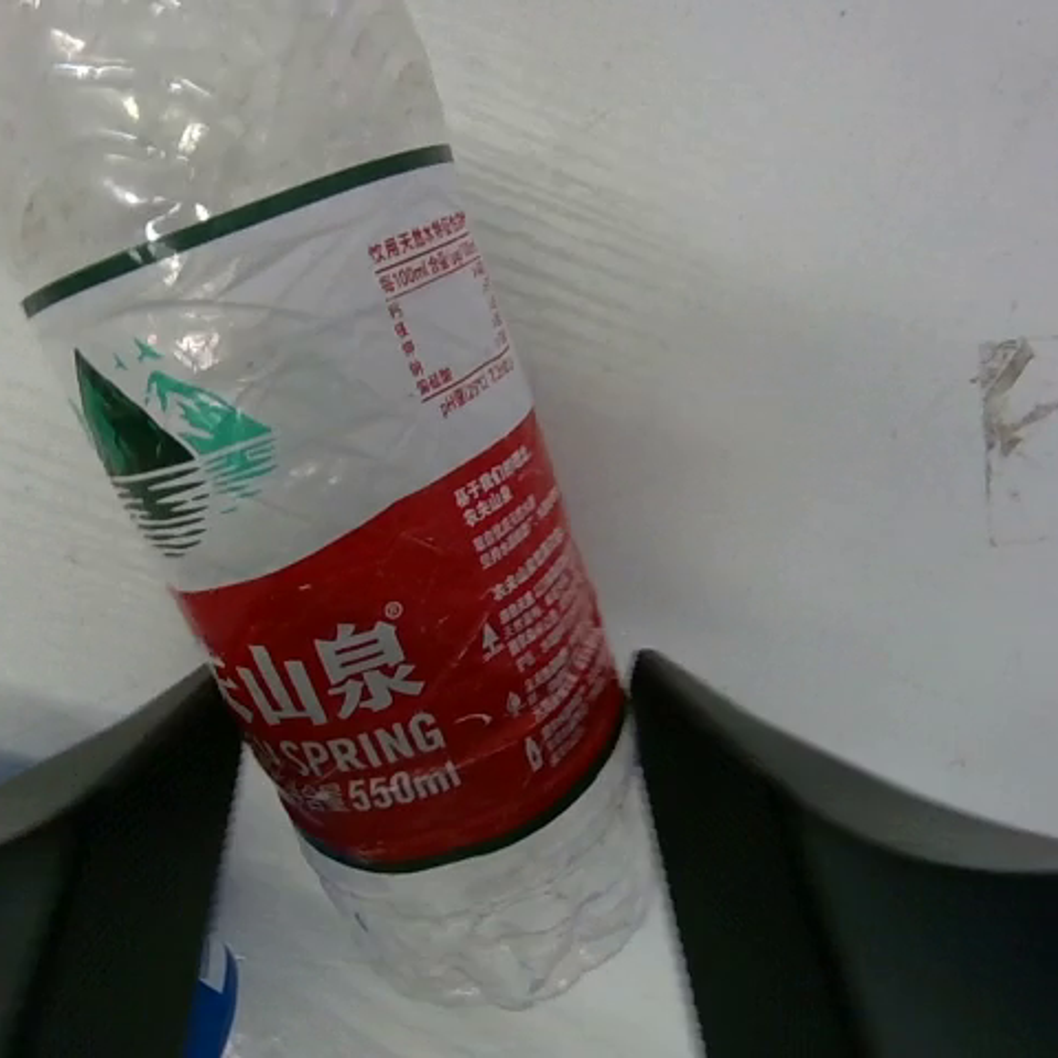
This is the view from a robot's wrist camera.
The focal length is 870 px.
- Determine whether the red-label located at x=417, y=677 is narrower than 0.037 m.
- no
- Distance from the bottle located at x=212, y=186 to the red-label located at x=417, y=677 in m? Tell me briefly.
- 0.063 m
